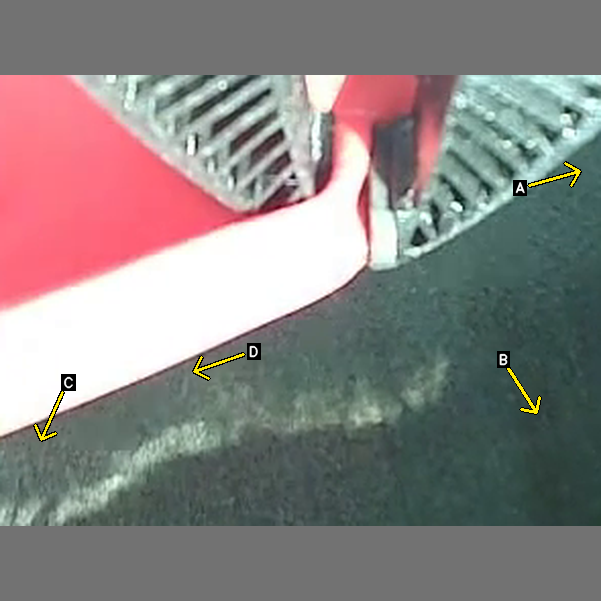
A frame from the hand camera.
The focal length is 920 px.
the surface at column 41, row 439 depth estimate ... 0.214 meters
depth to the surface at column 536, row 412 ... 0.242 meters
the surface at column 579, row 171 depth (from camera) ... 0.247 meters
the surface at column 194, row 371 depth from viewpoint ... 0.222 meters
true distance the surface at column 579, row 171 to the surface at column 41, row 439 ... 0.152 meters
